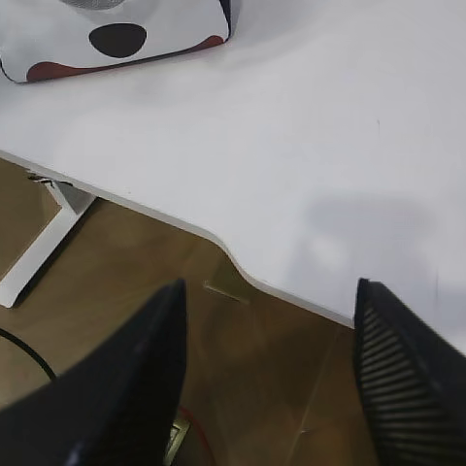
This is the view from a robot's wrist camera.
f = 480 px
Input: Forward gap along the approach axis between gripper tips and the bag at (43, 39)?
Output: ~39.5 cm.
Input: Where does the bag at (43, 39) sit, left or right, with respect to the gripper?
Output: Left.
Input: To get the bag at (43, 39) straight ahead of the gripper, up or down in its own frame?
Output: Up.
